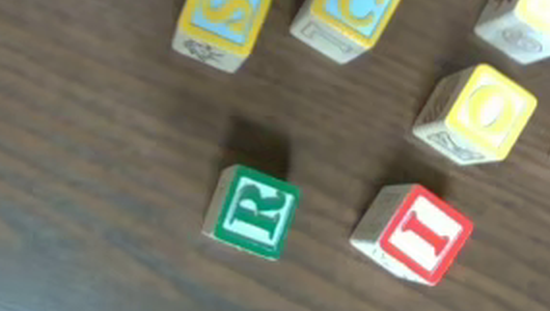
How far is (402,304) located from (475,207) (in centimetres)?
5.5

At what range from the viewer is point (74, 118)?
0.259 metres

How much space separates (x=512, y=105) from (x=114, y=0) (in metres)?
0.168

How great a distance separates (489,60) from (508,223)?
7.3 centimetres

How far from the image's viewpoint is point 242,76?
27.8 cm

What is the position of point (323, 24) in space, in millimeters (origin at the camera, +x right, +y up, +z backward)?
(17, 51, -259)

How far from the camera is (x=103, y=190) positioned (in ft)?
0.852

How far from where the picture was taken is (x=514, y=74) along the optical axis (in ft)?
1.015

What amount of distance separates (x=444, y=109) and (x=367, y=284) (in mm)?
81

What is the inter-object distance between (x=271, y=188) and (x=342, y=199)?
49 millimetres

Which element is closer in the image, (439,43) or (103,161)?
(103,161)

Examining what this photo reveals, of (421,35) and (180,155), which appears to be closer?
(180,155)

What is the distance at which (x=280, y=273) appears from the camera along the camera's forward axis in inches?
10.87

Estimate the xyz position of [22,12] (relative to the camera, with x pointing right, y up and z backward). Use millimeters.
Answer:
(-107, 61, -257)

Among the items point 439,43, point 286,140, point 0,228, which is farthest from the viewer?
point 439,43

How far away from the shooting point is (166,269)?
0.865 feet

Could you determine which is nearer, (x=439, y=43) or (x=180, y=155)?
(x=180, y=155)

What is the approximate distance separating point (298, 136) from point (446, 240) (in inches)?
2.93

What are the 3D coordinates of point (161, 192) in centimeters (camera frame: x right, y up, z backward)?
(-4.9, -1.6, -26.6)

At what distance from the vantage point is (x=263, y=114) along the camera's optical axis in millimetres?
279

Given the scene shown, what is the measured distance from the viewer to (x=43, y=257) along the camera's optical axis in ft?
0.824

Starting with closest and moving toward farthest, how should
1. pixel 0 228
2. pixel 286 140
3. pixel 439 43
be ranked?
pixel 0 228 → pixel 286 140 → pixel 439 43

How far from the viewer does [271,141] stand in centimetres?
27.9
